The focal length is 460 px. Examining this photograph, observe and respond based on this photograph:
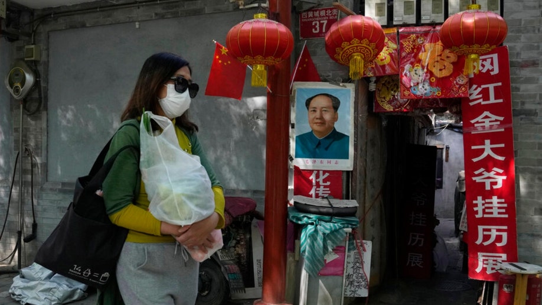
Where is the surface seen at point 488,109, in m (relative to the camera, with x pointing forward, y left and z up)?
(5.01, -2.37, 0.47)

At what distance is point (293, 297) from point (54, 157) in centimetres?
440

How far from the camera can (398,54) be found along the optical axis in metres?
5.27

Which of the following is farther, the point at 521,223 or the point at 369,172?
the point at 369,172

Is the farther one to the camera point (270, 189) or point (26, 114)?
point (26, 114)

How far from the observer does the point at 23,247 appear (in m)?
7.27

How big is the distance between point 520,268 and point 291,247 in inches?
93.0

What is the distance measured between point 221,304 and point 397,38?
3.66 metres

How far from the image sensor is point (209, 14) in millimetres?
6078

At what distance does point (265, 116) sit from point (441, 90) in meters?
2.11

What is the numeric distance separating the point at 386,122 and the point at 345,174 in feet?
4.53

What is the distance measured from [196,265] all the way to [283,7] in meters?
3.36

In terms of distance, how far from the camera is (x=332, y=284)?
4.75 m

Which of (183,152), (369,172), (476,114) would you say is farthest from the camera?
(369,172)

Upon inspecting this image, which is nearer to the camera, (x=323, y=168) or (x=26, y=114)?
(x=323, y=168)

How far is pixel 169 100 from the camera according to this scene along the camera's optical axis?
215cm

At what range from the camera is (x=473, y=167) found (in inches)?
201

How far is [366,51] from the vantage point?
4656 millimetres

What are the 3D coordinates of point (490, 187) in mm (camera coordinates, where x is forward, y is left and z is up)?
(5016, -2395, -382)

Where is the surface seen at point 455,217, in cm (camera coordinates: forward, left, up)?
(1052, -421, -148)

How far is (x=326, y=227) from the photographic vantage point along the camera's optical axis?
4676mm

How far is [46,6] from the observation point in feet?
23.0

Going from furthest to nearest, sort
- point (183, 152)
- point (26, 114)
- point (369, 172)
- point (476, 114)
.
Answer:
point (26, 114), point (369, 172), point (476, 114), point (183, 152)
